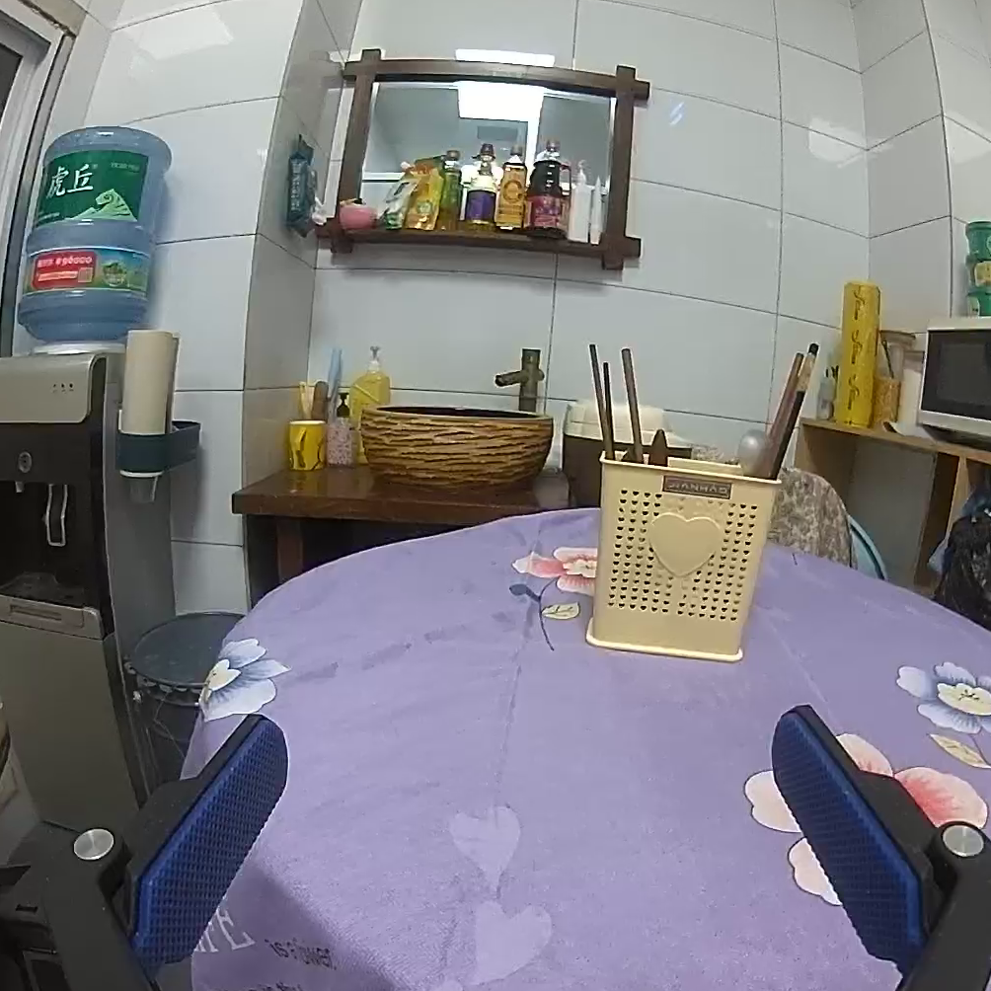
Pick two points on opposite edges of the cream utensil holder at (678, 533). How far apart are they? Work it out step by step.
True size ≈ 13.1 cm
Edges: (598, 548), (759, 566)
Size in pixels = √((759 − 598)² + (566 − 548)²) = 162 px
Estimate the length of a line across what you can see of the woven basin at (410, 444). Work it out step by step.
True size ≈ 14.1 cm
Edges: (455, 488), (457, 408)
Size in pixels = √((457 − 455)² + (488 − 408)²) = 80 px
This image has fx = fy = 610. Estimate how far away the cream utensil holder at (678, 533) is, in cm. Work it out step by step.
Distance from the camera = focal length × true size / size in pixels = 610 × 13.1 / 162 = 49.3 cm
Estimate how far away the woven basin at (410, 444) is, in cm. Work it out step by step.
Distance from the camera = focal length × true size / size in pixels = 610 × 14.1 / 80 = 107.5 cm
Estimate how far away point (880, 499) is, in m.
1.394
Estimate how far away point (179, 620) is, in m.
1.010
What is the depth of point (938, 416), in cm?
106.3
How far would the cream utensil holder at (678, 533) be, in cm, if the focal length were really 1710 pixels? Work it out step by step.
Distance from the camera = focal length × true size / size in pixels = 1710 × 13.1 / 162 = 138.3 cm
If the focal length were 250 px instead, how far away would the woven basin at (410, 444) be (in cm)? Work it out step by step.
Distance from the camera = focal length × true size / size in pixels = 250 × 14.1 / 80 = 44.1 cm
